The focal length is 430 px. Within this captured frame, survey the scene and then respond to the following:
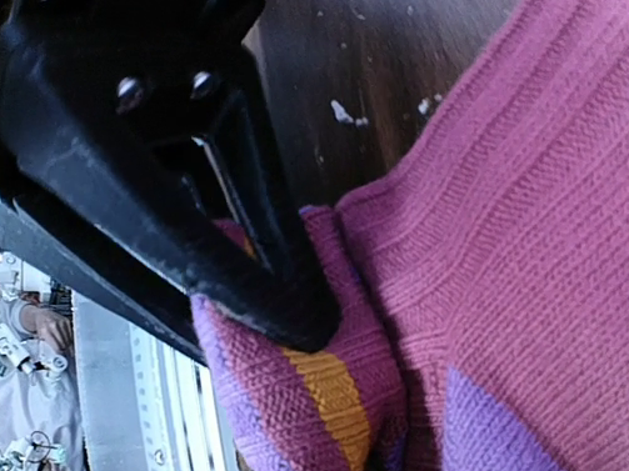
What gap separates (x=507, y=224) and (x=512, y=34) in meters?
0.036

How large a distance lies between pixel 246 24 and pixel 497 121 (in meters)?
0.071

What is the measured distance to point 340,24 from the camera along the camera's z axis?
118mm

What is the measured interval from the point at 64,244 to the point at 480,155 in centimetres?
8.5

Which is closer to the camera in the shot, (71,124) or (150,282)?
(71,124)

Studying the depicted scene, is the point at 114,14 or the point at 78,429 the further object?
the point at 78,429

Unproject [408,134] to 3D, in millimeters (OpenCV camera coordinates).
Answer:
(22, -24, 97)

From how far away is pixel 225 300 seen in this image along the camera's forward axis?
0.076m

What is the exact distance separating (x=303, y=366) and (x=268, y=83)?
110 mm

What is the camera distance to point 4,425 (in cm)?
72.7

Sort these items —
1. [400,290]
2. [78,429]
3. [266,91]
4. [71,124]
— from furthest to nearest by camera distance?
[78,429], [266,91], [400,290], [71,124]

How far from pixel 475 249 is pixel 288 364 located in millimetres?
40

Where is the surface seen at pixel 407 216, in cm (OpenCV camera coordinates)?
(1.9, -0.4, 8.5)

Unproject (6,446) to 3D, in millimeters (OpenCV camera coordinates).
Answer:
(-707, 481, 713)

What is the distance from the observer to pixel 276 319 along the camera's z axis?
0.256 ft

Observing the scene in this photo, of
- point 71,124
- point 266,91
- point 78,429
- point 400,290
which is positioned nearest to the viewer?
point 71,124

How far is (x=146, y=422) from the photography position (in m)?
0.245

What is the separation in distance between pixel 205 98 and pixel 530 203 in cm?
7.4

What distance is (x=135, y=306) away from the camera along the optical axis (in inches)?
3.34

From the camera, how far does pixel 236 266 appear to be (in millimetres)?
78

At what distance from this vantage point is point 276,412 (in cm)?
7.0

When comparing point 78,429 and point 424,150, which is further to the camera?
point 78,429

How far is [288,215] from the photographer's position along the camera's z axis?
0.095 meters
